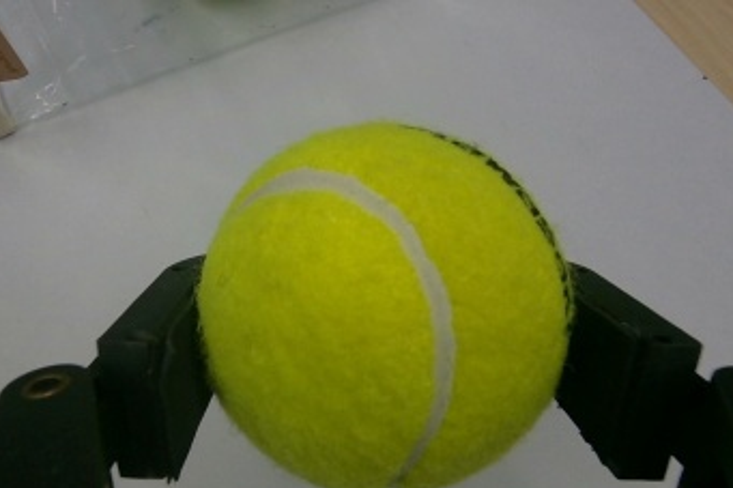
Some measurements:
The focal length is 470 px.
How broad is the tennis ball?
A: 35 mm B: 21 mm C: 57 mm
C
